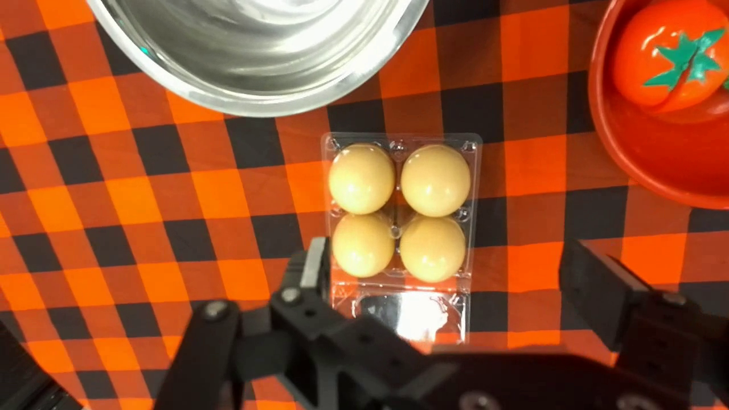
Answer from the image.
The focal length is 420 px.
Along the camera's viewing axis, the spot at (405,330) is 0.350 m out.
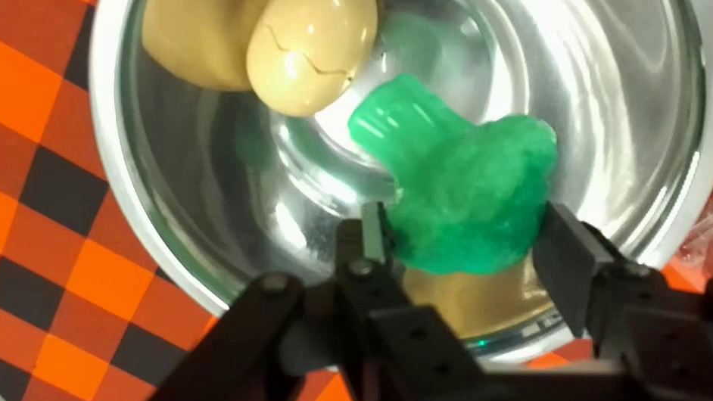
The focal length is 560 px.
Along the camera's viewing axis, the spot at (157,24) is 0.183 m out.
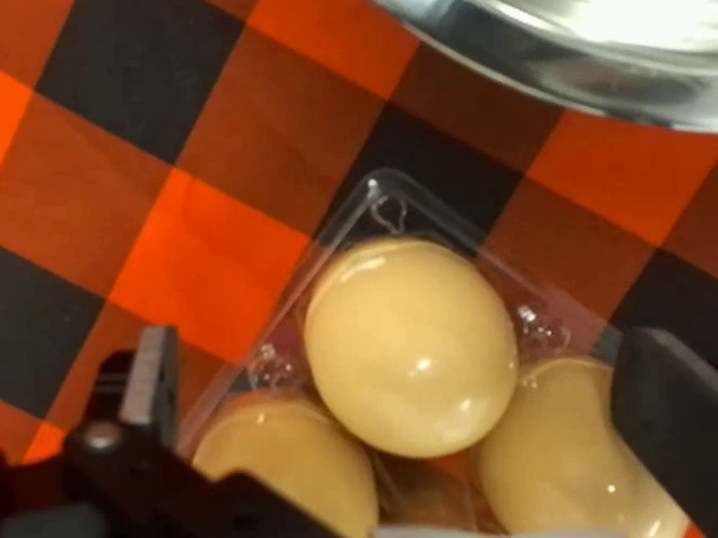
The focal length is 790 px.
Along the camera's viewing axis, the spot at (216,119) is 0.200 m out.
